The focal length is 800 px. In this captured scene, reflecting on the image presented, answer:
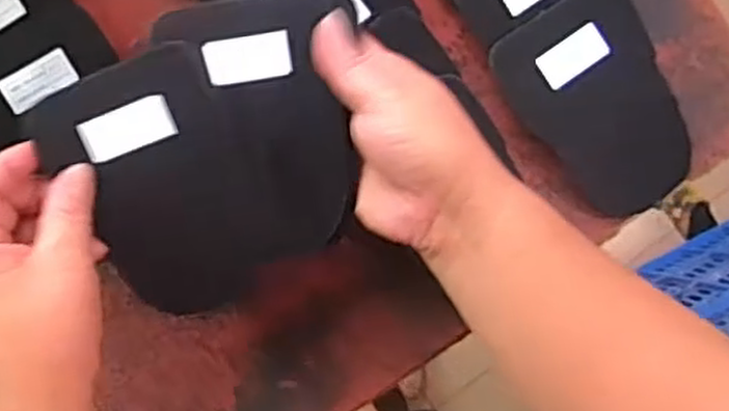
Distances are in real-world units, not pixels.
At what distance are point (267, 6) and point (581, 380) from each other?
9.17 inches

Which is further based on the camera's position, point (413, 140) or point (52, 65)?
point (52, 65)

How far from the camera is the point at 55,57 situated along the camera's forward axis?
0.440 m

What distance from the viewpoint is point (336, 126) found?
40.0cm

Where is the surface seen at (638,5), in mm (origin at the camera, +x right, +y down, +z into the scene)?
(166, -122, 507)

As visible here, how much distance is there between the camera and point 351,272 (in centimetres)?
47.8

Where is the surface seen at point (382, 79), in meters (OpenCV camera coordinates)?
(0.008, -0.058, 0.373)

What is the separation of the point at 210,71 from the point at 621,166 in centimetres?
25.6

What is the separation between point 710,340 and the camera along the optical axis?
15.46 inches

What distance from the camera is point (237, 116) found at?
39.6 cm

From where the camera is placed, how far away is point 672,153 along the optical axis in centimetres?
49.5

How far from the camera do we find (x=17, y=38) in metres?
0.439

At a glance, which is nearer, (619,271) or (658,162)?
(619,271)

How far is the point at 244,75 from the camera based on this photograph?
0.392 m

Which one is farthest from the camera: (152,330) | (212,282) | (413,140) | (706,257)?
(706,257)

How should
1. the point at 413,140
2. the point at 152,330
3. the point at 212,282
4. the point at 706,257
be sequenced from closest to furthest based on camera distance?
the point at 413,140 → the point at 212,282 → the point at 152,330 → the point at 706,257

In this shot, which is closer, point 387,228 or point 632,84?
point 387,228

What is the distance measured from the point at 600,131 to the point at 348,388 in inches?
8.49

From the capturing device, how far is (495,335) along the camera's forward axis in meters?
0.398

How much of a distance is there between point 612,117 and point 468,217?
16.3 centimetres

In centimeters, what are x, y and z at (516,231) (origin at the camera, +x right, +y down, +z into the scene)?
(6.9, 1.2, 37.3)

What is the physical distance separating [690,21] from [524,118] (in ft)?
0.387

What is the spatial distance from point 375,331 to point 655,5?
26.1 centimetres
